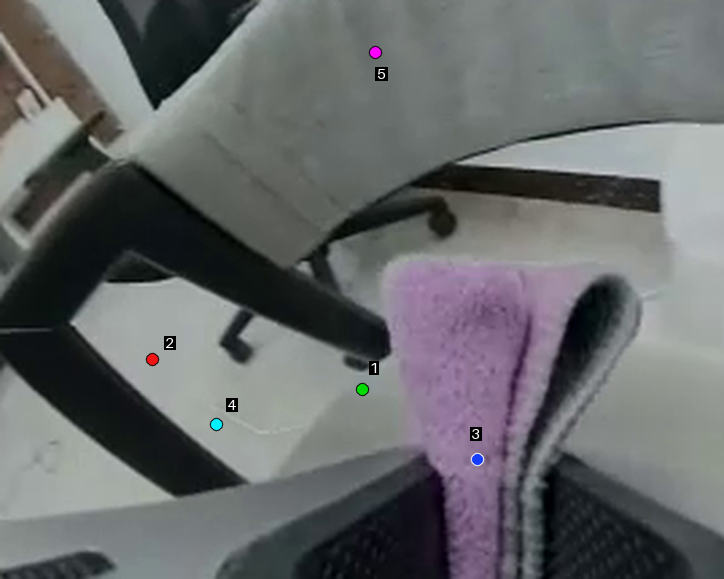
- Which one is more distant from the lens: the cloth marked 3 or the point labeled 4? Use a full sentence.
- Depth comparison of the cloth marked 3 and the point labeled 4: the farther is the point labeled 4.
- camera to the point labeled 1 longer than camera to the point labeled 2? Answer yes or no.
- no
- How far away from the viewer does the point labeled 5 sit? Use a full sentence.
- In camera coordinates, the point labeled 5 has a depth of 0.186 m.
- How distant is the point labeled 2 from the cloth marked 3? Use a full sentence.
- From the cloth marked 3 to the point labeled 2 it is 1.741 m.
